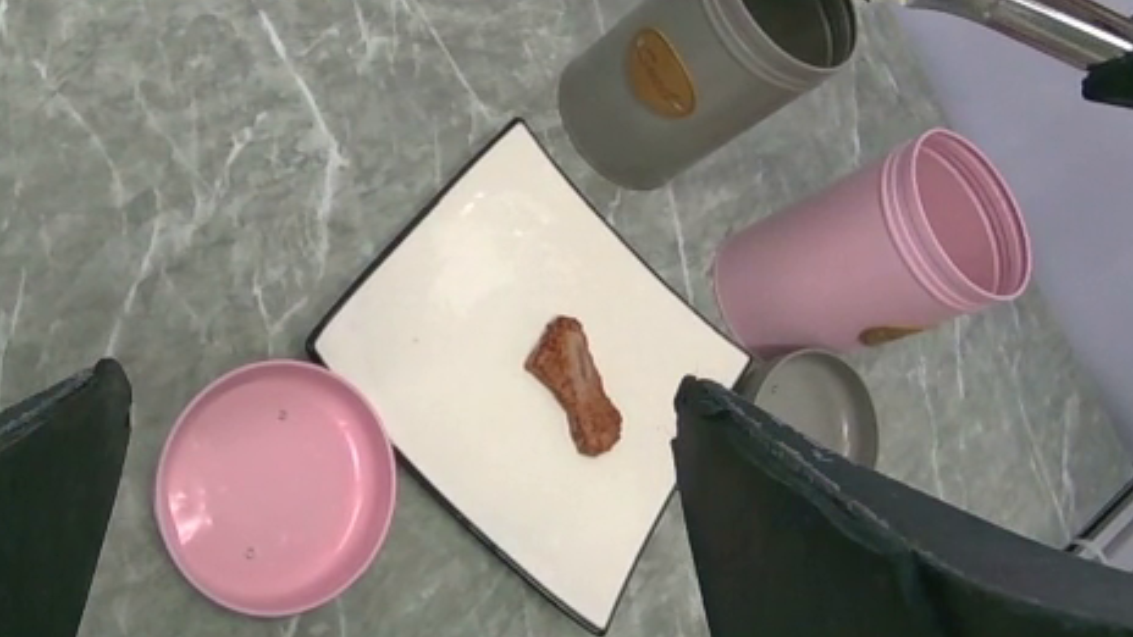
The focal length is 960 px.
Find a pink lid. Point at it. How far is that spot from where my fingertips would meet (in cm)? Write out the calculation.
Where the fingertips would meet: at (398, 395), depth: about 14.9 cm
Pink lid: at (279, 464), depth: about 44.9 cm
Ahead = object depth - fingertip depth = 44.9 - 14.9 = 30.0 cm
Right of the fingertips: about -6.8 cm
Down from the fingertips: about 6.8 cm
Distance = sqrt(ahead^2 + right^2 + down^2) = sqrt(30.0^2 + (-6.8)^2 + 6.8^2) = 31.5 cm
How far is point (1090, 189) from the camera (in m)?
0.851
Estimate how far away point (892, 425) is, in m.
0.689
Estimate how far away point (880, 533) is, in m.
0.086
